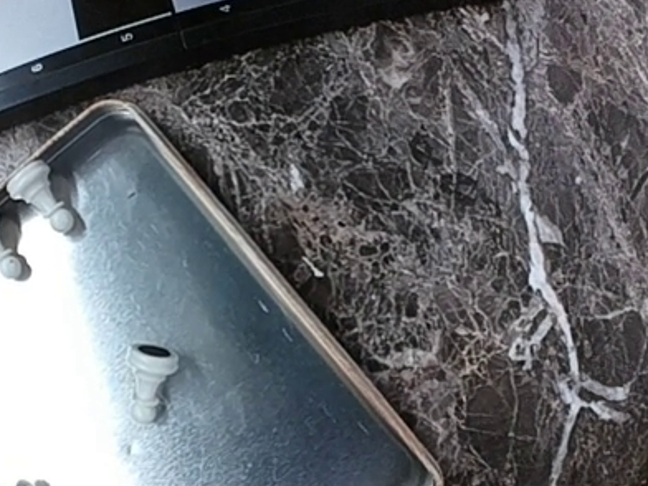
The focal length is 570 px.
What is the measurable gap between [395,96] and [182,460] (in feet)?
0.46

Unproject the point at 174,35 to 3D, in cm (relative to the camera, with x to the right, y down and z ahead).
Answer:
(-4.7, -6.7, 16.9)

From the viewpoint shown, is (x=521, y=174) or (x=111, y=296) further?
(x=521, y=174)

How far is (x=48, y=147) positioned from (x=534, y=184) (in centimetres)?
16.4

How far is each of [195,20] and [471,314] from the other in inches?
5.17

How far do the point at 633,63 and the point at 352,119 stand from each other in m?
0.13

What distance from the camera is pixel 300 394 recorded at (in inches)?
6.78

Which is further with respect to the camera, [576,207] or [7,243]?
[576,207]

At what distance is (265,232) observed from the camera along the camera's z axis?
7.06 inches

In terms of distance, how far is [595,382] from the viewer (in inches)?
7.29

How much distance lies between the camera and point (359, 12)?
183 mm

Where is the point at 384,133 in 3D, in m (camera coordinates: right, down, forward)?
(0.021, -0.037, 0.189)

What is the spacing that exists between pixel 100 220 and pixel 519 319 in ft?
0.47

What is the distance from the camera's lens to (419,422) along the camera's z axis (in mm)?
176

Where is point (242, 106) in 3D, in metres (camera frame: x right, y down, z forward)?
(-0.027, -0.046, 0.185)

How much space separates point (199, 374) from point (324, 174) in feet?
0.25

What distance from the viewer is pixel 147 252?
6.82 inches

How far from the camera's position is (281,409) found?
171mm

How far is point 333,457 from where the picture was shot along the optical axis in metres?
0.17

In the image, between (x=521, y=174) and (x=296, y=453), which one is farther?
(x=521, y=174)

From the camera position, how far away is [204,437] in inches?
6.56
